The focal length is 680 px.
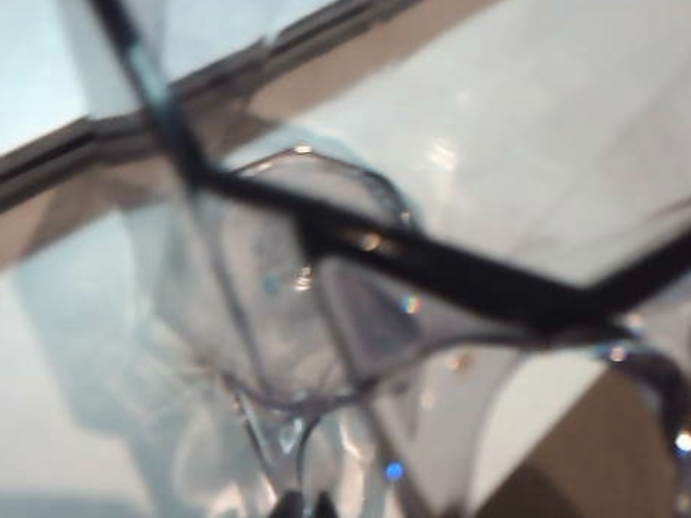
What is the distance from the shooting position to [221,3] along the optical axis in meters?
0.154

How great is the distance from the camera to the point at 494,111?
18.6 centimetres

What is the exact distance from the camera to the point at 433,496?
14.5 cm

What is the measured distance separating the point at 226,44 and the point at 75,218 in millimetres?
51

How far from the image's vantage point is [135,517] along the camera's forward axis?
0.133 m

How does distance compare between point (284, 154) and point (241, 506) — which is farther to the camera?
point (284, 154)

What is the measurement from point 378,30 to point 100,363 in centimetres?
11.2

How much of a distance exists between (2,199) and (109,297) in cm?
2.9

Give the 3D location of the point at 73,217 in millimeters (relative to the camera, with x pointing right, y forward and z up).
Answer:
(-59, 150, 9)

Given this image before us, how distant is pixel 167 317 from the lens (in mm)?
147

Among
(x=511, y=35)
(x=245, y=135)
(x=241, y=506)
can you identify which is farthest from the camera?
(x=511, y=35)

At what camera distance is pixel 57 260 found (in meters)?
0.146

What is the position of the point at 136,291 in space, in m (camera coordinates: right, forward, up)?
(-0.045, 0.147, -0.007)

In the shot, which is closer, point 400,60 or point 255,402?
point 255,402

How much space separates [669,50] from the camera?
21.0 centimetres

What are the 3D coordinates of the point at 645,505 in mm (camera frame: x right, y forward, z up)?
(411, 924, -337)

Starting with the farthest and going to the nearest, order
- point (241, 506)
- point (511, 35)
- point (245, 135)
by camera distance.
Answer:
point (511, 35), point (245, 135), point (241, 506)

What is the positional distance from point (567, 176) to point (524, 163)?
0.53 inches

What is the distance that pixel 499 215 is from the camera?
0.572ft

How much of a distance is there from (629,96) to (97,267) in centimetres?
15.6

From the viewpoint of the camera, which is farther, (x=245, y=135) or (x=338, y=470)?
(x=245, y=135)

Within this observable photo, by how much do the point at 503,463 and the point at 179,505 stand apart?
70 millimetres

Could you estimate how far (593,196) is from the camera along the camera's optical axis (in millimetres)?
184
